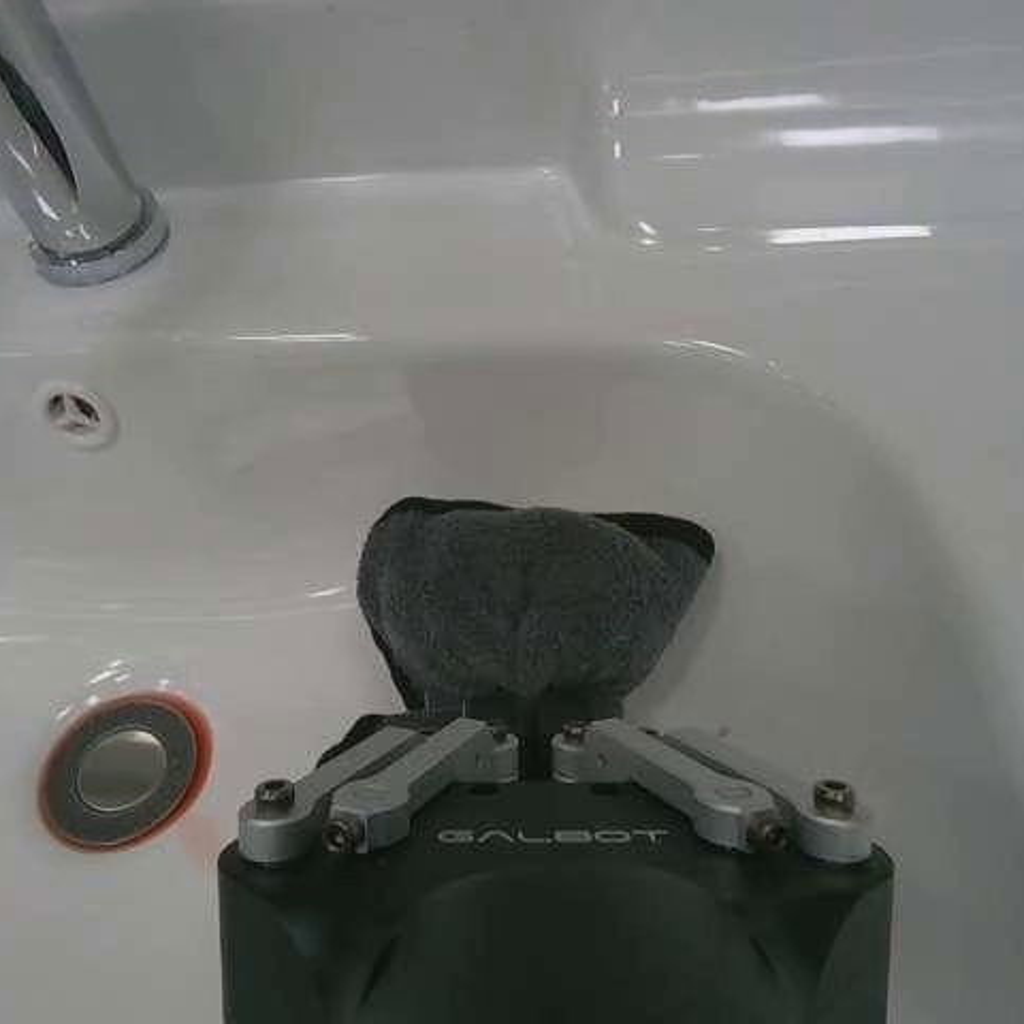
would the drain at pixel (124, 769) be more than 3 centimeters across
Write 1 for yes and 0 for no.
1
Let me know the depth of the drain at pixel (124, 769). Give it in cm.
Approximately 32.1 centimeters.
